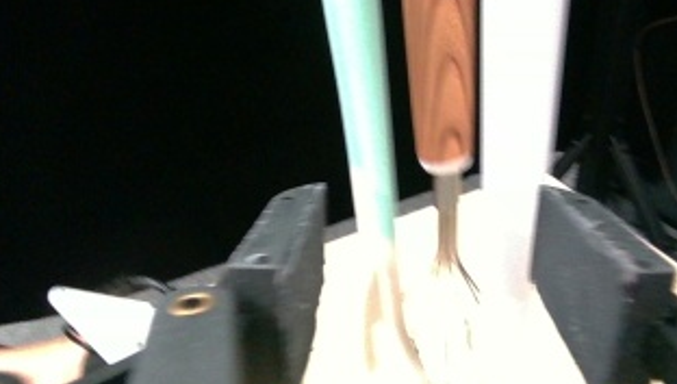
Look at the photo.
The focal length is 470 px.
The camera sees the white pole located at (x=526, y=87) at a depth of 11.3 centimetres.
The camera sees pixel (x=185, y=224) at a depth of 118.0 centimetres.
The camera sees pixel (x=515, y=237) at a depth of 12.6 centimetres.
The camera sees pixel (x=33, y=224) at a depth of 107.8 centimetres.
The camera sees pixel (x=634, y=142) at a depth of 135.9 centimetres.
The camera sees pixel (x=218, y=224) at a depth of 120.6 centimetres.
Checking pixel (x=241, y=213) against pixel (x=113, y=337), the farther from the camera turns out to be pixel (x=241, y=213).
